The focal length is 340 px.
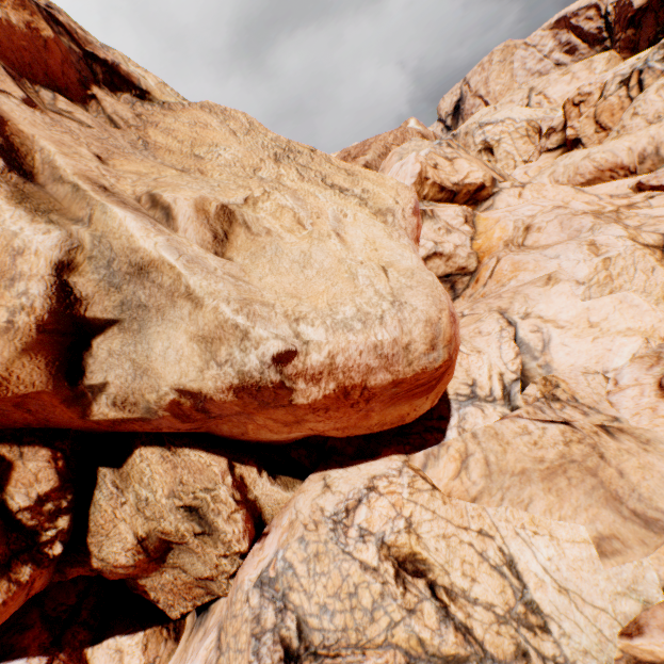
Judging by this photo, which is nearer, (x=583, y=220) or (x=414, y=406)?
(x=414, y=406)

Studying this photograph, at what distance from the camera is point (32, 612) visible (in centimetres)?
937

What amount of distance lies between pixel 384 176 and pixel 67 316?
8.95 metres

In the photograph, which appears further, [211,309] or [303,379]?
[303,379]

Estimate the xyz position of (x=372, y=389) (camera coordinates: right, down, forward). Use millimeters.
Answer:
(657, 934, 5561)

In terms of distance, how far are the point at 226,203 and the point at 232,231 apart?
775 mm

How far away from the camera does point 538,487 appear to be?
7.34 metres

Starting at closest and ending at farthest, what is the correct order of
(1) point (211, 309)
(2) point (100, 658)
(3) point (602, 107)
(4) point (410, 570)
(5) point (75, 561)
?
(1) point (211, 309) < (4) point (410, 570) < (5) point (75, 561) < (2) point (100, 658) < (3) point (602, 107)

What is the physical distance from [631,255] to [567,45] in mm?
101107

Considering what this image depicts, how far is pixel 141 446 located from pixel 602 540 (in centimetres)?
983

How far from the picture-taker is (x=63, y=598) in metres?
9.89

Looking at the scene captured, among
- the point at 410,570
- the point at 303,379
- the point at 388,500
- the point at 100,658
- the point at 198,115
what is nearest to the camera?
the point at 303,379

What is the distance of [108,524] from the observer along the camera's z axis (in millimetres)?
7283

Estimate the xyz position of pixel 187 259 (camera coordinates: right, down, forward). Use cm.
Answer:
(-222, -111, 518)

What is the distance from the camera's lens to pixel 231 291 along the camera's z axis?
511cm

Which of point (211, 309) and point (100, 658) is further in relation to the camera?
point (100, 658)

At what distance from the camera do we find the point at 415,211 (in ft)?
31.0

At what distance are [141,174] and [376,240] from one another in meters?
5.67

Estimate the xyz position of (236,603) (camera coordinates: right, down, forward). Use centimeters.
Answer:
(-190, 538, 674)

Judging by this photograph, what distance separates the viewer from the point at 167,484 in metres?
7.51

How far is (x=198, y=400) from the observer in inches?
221

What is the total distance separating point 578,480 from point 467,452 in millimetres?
2167

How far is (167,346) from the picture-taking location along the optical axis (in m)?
5.32
